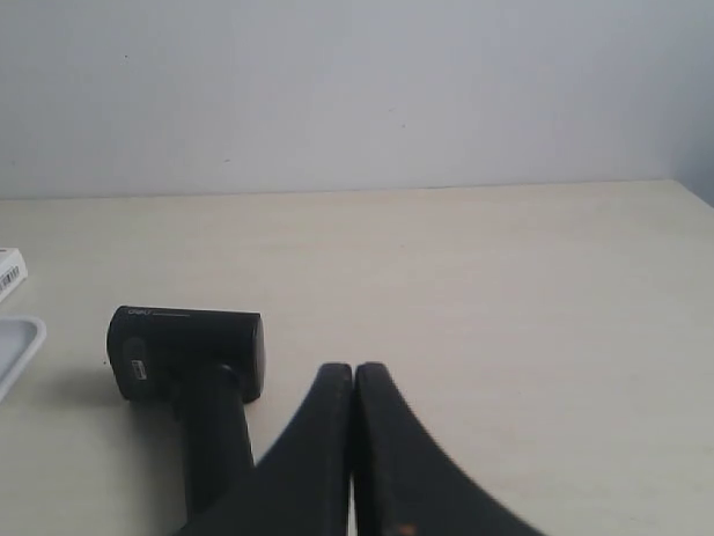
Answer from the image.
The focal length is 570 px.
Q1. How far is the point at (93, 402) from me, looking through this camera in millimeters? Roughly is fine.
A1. about 381 mm

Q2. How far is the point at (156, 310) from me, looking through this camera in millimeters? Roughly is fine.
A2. about 330 mm

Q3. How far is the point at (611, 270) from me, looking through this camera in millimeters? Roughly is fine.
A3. about 515 mm

